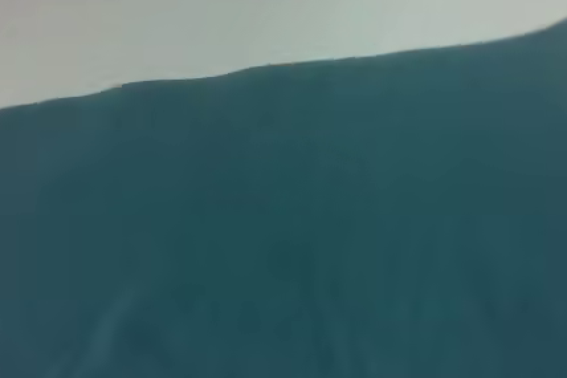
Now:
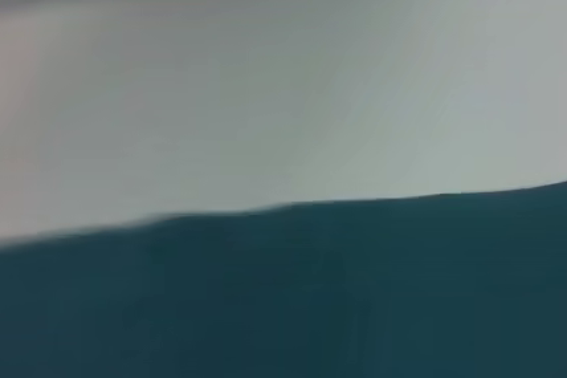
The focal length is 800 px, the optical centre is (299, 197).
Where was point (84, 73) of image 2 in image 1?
out of view
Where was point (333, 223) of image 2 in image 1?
[312, 78]
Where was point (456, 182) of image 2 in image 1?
[437, 28]
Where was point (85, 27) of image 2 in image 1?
out of view
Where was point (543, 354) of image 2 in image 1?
[520, 184]
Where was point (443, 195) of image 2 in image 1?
[423, 42]
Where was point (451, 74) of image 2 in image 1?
out of view
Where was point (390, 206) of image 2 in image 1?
[370, 57]
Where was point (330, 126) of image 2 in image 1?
out of view
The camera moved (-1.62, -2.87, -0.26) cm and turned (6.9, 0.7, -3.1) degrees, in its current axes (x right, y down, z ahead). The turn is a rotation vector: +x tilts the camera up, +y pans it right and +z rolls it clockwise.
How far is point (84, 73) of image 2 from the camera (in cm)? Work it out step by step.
In image 1: out of view, so can't triangulate
Estimated depth ≈ 76.9 cm
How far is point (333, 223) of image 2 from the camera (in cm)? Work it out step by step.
In image 1: (312, 78)
Lens distortion: small
Without the rotation = (312, 78) rotated by (-6.9, -0.7, 3.1) degrees = (306, 176)
Shift in y = 176 - 223 = -47 px
Pixels from centre = 176 - 197 = -21 px
Depth = (focal length · move down - pixels from centre · move ahead) / shift = (800 · (-2.87) - (-21) · (-0.26)) / (-47) = (-2296 - 5.46) / (-47) = -2301.46 / (-47) = 49.0 cm
